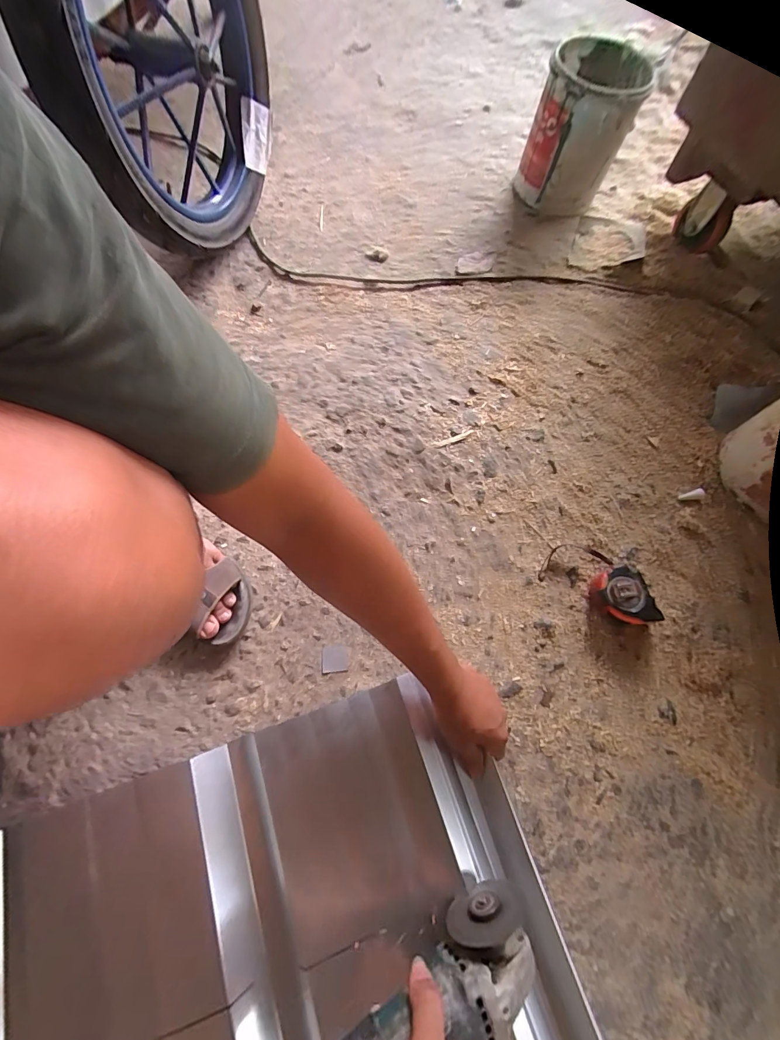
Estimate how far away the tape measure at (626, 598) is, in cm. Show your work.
Opposite edges: (615, 565), (647, 625)
True size ~ 9.0 cm
Size in the image = sqrt((647 - 615)**2 + (625 - 565)**2) = 68 px
Focal length ~ 390 px
Depth = focal length * true size / size in the image = 390 * 9.0 / 68 = 51.6 cm
